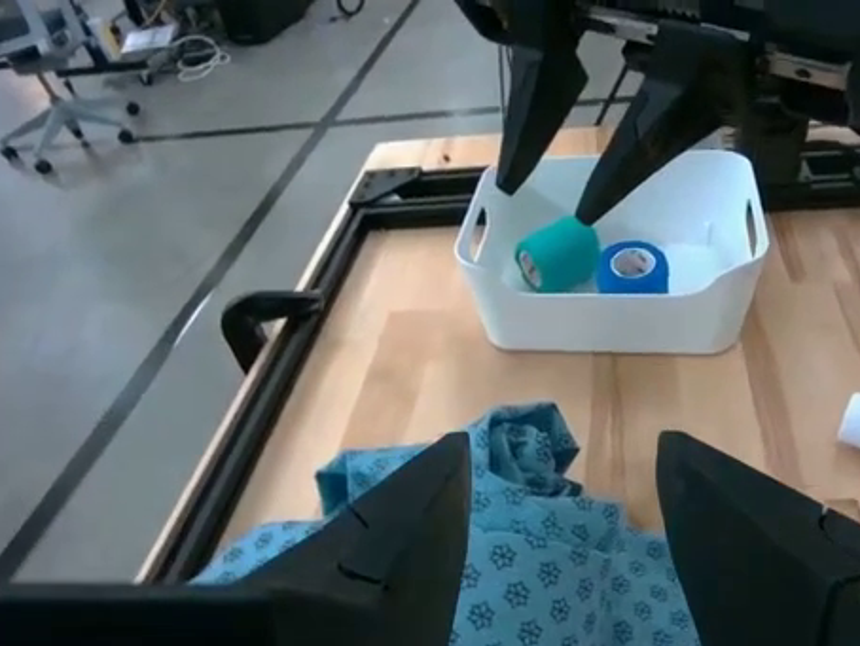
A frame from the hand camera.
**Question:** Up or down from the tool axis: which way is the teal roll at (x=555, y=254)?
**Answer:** down

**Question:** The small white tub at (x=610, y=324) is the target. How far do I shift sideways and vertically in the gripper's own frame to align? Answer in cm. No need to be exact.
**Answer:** 5 centimeters to the right, 7 centimeters down

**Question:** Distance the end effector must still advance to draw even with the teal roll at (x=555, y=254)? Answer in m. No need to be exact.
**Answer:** 0.34 meters

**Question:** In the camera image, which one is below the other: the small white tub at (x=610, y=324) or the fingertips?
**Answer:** the fingertips

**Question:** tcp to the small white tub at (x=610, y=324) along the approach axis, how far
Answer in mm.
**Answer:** 286 millimeters

